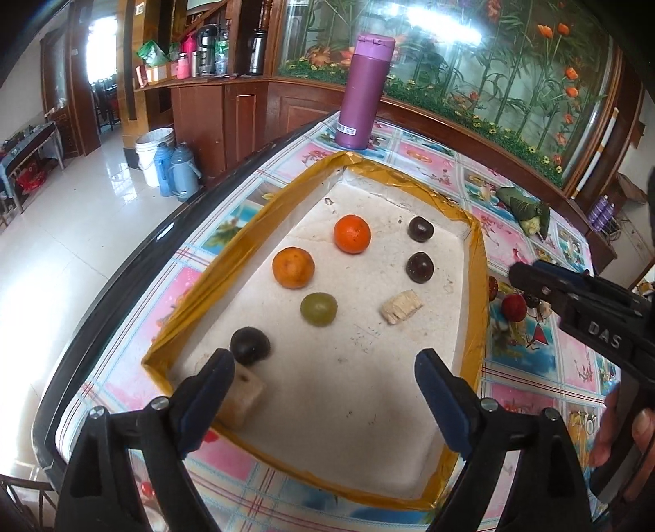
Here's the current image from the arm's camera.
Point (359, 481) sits 11.9 cm from the camera.
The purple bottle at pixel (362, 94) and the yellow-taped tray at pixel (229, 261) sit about 35.0 cm from each other.
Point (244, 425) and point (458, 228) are 29.6 cm apart.
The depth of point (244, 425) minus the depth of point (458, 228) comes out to -13.7 cm.
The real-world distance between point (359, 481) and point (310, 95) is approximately 140.4 cm.
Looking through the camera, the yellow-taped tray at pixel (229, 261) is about 16.1 cm away.
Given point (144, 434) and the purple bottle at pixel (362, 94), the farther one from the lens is the purple bottle at pixel (362, 94).
